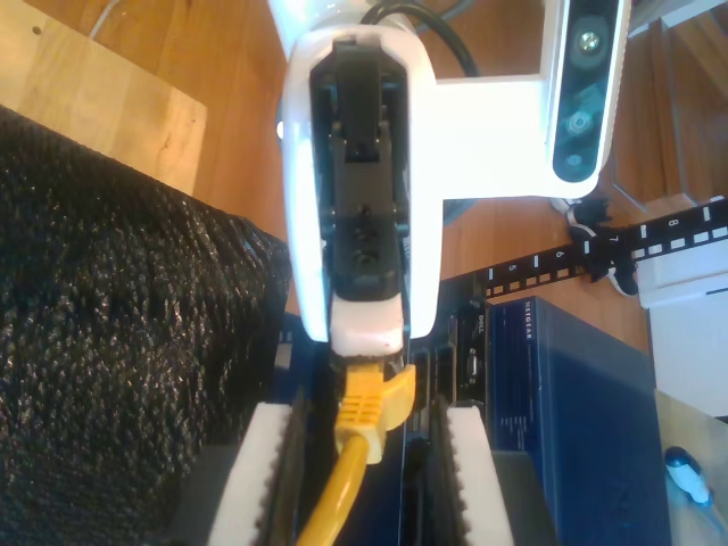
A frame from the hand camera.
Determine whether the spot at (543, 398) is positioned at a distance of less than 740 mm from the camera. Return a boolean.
True
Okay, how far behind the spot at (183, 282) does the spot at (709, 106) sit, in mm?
About 3104 mm.
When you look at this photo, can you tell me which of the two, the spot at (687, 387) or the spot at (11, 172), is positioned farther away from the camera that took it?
The spot at (687, 387).
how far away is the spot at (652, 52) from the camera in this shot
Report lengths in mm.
About 3410 mm.
